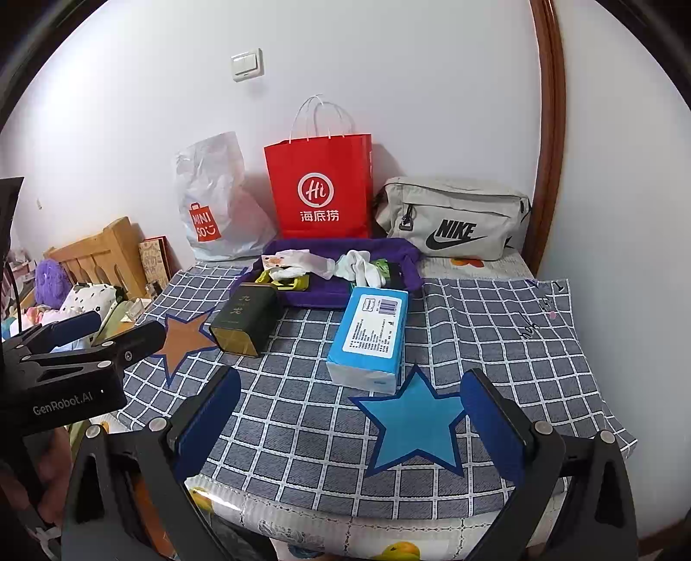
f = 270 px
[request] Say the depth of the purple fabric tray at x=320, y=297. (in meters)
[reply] 0.462 metres
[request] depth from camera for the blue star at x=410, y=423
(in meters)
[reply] 0.297 metres
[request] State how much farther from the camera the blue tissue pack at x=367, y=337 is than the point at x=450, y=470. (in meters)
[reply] 0.110 metres
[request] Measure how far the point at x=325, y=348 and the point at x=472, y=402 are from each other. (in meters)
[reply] 0.327 metres
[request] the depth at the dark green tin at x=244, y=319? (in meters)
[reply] 0.380 metres
